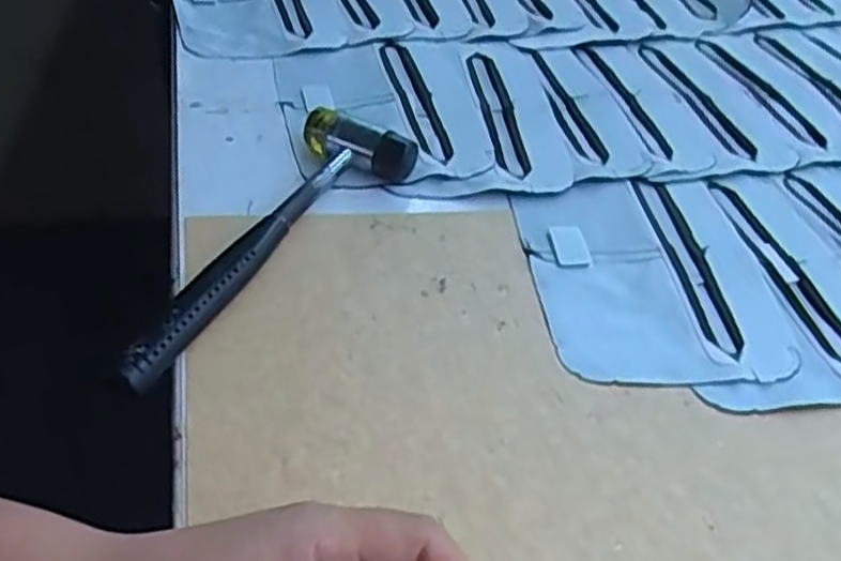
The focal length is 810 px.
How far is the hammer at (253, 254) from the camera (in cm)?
44.0
